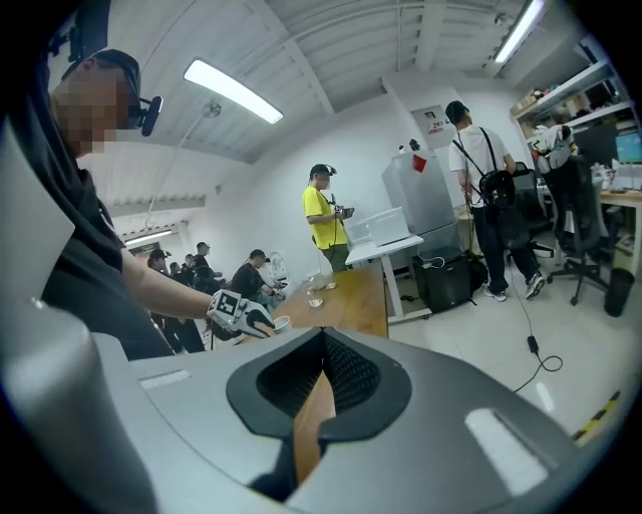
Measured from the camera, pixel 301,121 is 2.03 m away.
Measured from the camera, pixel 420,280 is 1.34 m away.
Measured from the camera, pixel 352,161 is 1.96 m away.
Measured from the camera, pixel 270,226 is 2.61 m away.
